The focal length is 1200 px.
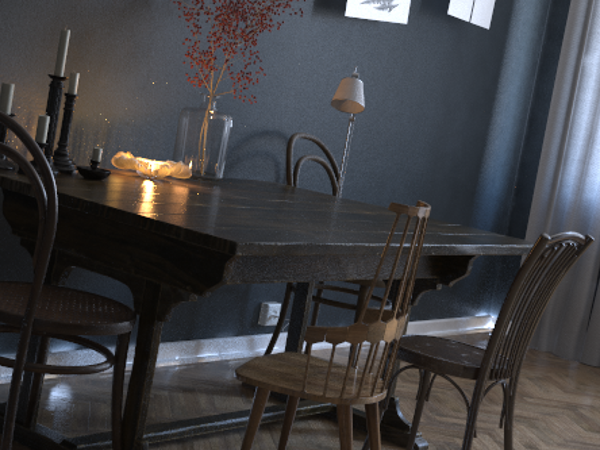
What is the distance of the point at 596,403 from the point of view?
17.0 ft

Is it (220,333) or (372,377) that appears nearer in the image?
(372,377)

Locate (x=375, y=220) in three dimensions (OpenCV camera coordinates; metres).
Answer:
(0.23, -0.01, 3.68)

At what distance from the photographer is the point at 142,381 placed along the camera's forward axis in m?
2.99

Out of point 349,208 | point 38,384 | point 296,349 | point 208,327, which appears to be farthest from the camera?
point 208,327

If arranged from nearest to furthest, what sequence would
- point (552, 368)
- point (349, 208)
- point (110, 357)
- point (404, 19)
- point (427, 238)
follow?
point (110, 357)
point (427, 238)
point (349, 208)
point (404, 19)
point (552, 368)

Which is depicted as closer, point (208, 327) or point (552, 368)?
point (208, 327)

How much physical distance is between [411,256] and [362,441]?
104cm

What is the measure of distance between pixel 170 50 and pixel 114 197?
123 cm

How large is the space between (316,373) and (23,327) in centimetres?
77

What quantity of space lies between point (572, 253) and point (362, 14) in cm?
176

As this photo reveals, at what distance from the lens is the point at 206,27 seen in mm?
4249

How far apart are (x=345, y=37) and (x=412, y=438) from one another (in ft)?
6.07

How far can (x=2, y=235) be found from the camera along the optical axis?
145 inches

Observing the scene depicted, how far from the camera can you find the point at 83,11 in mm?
3762

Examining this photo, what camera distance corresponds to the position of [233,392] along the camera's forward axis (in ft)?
13.8

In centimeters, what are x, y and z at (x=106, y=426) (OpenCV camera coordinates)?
(-57, 60, 354)

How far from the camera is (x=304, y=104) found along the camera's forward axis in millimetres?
4820

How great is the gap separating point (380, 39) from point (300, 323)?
1.53 m

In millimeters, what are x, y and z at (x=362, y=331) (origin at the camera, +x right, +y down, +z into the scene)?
(146, 250, 2848)

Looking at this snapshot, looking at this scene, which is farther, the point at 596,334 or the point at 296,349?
the point at 596,334

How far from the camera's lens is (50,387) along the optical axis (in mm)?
3831

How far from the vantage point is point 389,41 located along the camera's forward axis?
5222 millimetres
